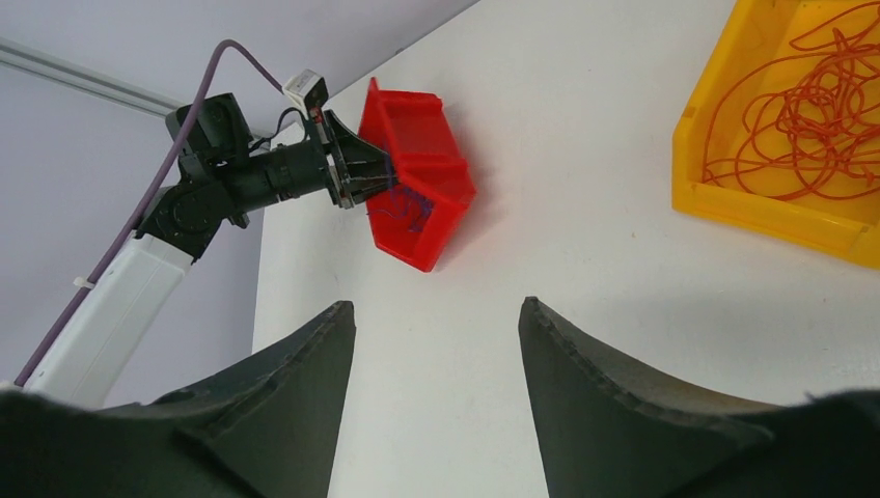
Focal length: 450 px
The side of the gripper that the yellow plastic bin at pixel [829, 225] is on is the right.
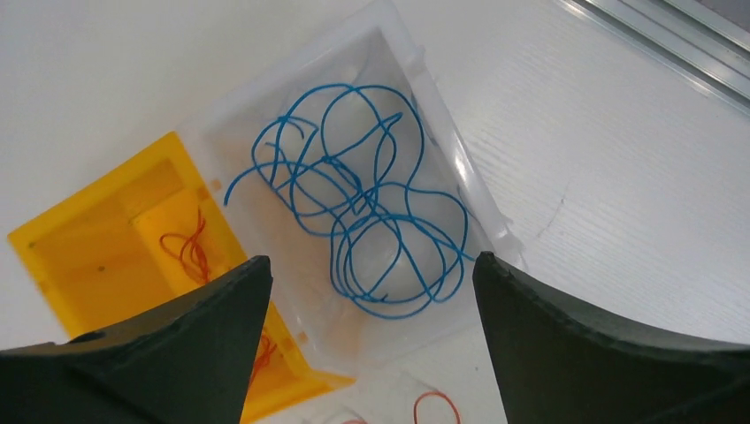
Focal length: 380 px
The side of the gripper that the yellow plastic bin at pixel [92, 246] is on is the left.
